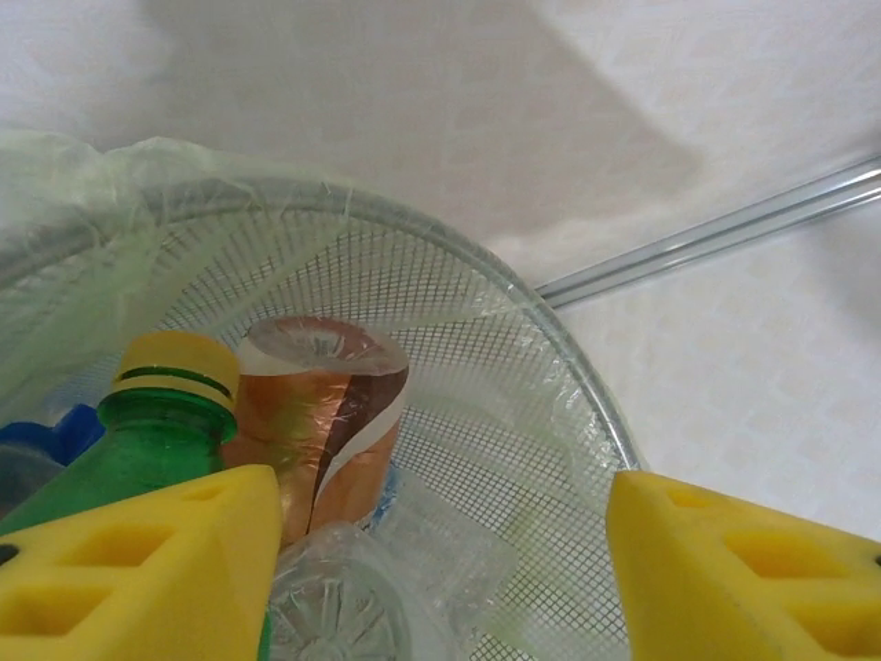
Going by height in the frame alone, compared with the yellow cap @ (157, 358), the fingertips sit lower.
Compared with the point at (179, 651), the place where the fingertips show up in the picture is higher.
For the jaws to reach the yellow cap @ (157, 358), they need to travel 6.6 cm to the left, 0.7 cm up and 3.3 cm forward.
